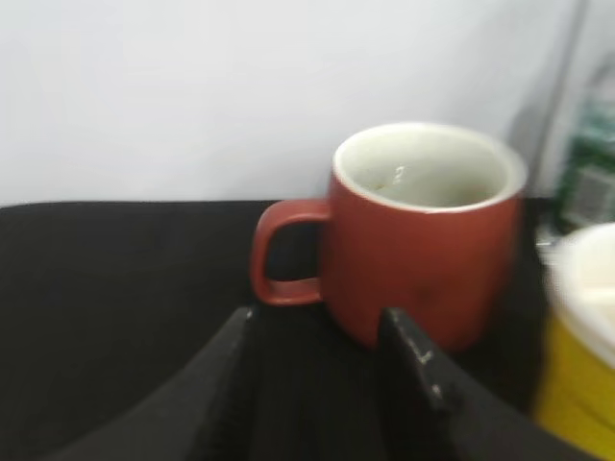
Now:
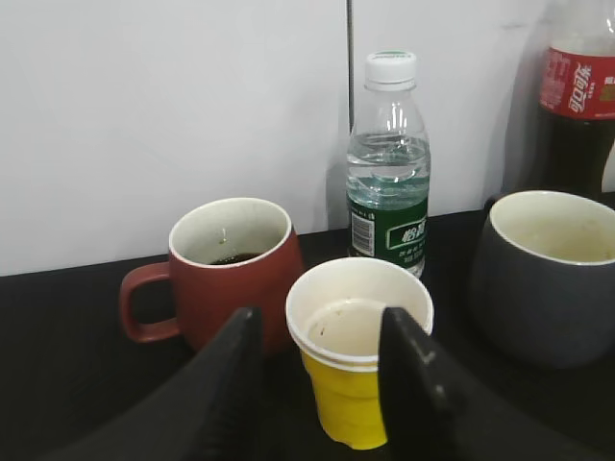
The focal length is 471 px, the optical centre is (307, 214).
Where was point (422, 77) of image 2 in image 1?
out of view
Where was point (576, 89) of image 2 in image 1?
out of view
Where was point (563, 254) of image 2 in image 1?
out of view
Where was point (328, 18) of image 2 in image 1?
out of view
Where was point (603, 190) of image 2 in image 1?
out of view
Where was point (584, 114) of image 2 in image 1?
out of view
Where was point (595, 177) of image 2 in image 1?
out of view
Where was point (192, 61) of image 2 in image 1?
out of view
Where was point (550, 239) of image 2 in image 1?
out of view
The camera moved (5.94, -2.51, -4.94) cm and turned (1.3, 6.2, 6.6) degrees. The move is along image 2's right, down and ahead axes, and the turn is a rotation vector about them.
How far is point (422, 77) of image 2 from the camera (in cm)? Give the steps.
In image 1: out of view, so can't triangulate
Estimated depth ≈ 37.5 cm
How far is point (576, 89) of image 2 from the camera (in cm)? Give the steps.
In image 1: out of view, so can't triangulate
Estimated depth ≈ 33.1 cm
